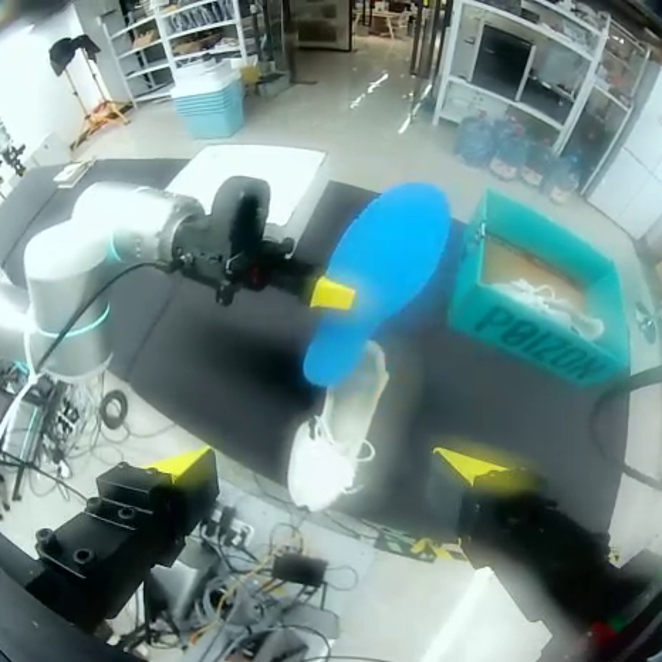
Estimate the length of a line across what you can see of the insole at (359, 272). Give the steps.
Physical size ≈ 8.3 cm
Edge pixels: (334, 250), (401, 309)
Apparent size = √((401 − 334)² + (309 − 250)²) = 89 px
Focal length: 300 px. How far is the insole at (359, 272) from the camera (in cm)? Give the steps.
Depth = focal length × physical size / apparent size = 300 × 8.3 / 89 = 28.0 cm
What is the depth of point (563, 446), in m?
0.470
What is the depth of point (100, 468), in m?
1.153
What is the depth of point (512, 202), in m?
0.513
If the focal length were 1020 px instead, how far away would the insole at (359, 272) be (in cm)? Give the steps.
Depth = focal length × physical size / apparent size = 1020 × 8.3 / 89 = 95.1 cm
